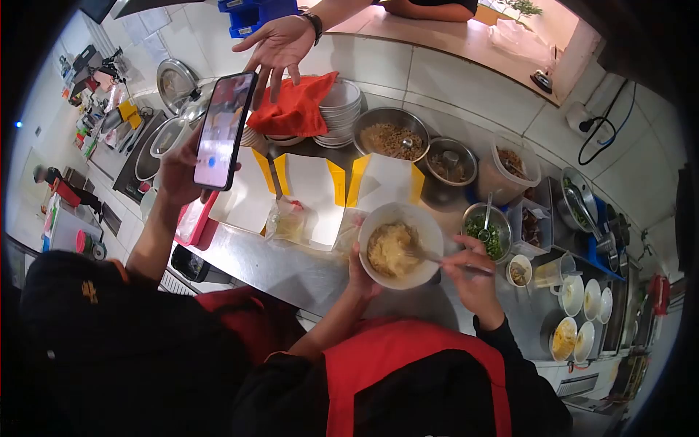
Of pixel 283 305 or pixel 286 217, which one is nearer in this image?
pixel 286 217

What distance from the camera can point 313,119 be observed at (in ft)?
1.822

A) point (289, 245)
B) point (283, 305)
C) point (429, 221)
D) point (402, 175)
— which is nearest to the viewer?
point (429, 221)

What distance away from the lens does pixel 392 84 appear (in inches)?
22.90

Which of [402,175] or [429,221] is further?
[402,175]

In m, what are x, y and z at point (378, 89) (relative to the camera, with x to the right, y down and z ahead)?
(0.082, -0.397, 0.596)

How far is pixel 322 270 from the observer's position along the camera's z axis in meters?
0.575

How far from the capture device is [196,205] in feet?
2.060

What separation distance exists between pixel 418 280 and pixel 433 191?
15.89 inches

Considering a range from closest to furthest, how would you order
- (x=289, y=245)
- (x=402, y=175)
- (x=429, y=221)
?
(x=429, y=221) → (x=402, y=175) → (x=289, y=245)

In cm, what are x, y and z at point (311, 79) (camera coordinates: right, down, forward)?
(-13.1, -46.2, 62.1)

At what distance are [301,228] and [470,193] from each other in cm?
50.8

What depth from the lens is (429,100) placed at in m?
0.566

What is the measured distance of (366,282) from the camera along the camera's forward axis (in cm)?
39.4

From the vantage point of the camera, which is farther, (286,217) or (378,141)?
(378,141)

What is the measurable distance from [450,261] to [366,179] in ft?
1.040

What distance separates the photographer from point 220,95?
0.240 m

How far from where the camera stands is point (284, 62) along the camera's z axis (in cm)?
29.5

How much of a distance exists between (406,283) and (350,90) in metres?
0.532

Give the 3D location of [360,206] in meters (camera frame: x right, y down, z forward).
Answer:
(0.023, -0.036, 0.568)

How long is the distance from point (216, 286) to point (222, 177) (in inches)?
56.41

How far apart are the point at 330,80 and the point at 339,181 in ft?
1.077

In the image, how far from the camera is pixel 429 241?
0.387m
